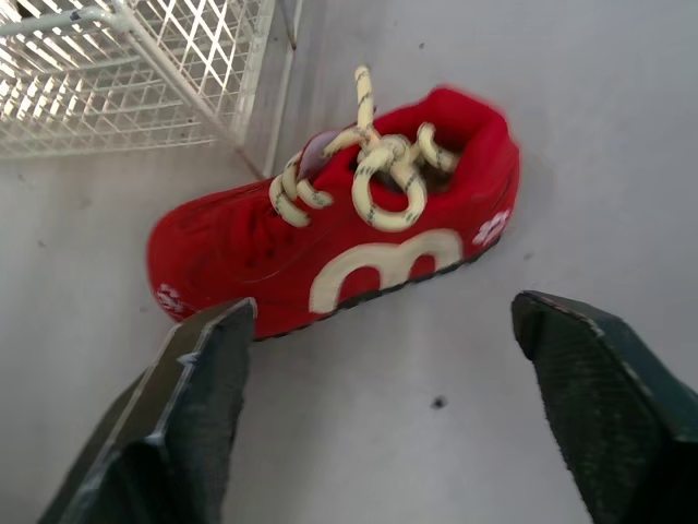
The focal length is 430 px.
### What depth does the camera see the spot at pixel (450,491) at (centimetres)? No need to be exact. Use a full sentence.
The distance between the lens and the spot at pixel (450,491) is 15 cm.

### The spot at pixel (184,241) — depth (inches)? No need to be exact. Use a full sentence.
The distance from the camera to the spot at pixel (184,241) is 7 in.

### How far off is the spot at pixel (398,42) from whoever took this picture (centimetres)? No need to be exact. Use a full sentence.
Relative to the camera, the spot at pixel (398,42) sits at a depth of 22 cm.

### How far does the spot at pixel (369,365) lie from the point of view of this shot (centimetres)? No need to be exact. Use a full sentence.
In this image, the depth of the spot at pixel (369,365) is roughly 17 cm.

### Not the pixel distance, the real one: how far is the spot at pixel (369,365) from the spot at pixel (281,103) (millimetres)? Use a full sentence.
A straight line from the spot at pixel (369,365) to the spot at pixel (281,103) would be 142 mm long.

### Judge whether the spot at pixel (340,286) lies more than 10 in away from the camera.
No

